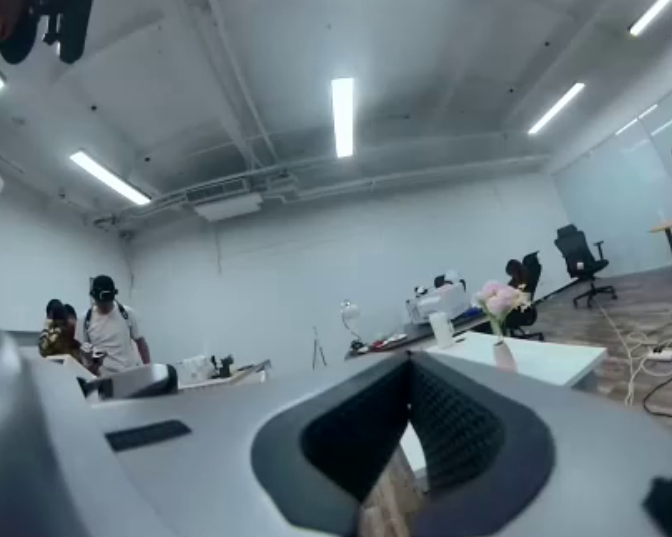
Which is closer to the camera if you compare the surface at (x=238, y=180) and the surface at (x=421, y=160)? the surface at (x=238, y=180)
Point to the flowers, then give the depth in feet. (x=504, y=298), 1.8 feet
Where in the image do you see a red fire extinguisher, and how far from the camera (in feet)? no red fire extinguisher in this image
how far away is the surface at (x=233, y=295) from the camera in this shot 13.2 feet
